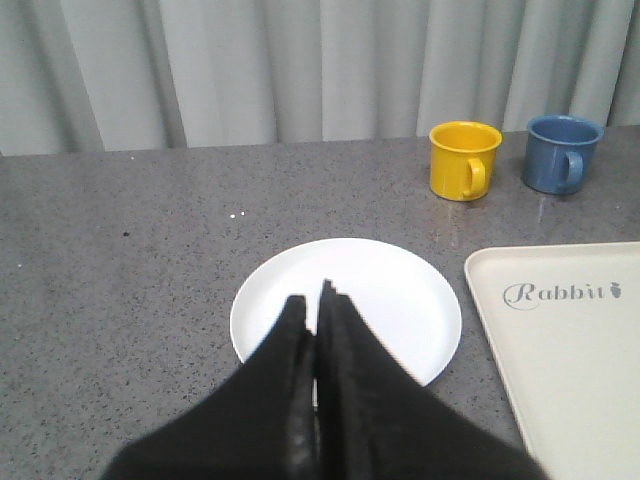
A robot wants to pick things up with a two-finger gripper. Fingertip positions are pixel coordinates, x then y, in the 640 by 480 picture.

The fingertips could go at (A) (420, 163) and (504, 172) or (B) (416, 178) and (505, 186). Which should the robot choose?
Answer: A

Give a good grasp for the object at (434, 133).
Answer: [[421, 157], [505, 164]]

